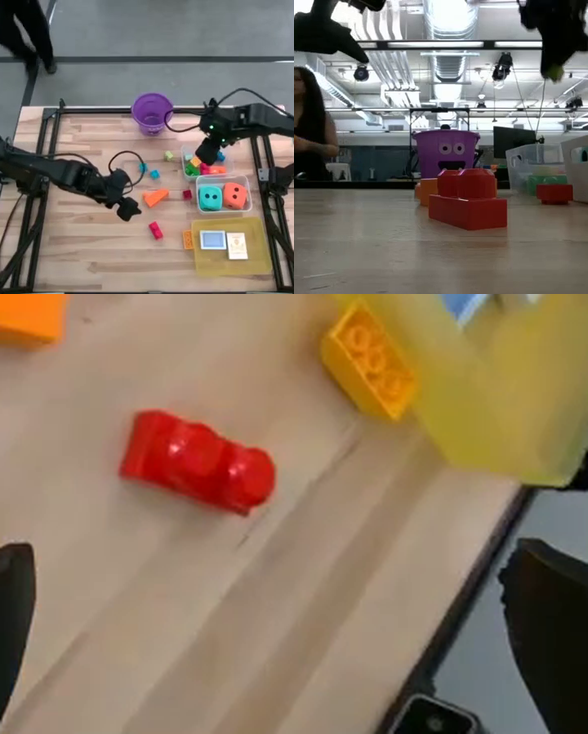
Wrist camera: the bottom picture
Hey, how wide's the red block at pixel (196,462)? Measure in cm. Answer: 3.2 cm.
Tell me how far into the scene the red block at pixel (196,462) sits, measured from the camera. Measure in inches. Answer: 10.6 in.
